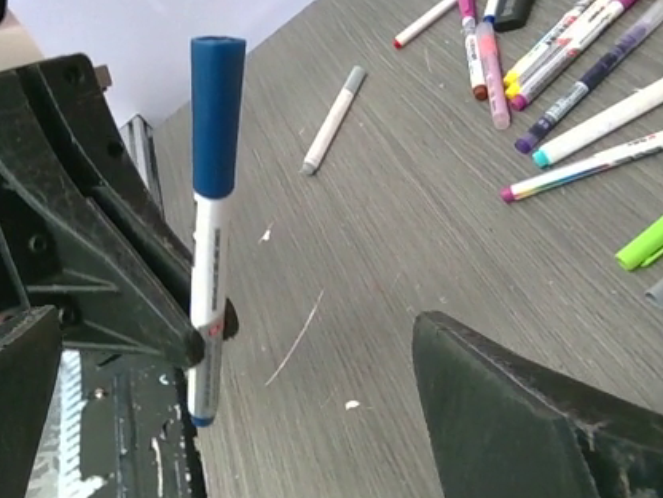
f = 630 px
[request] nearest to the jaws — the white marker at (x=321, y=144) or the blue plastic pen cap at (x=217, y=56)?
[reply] The blue plastic pen cap
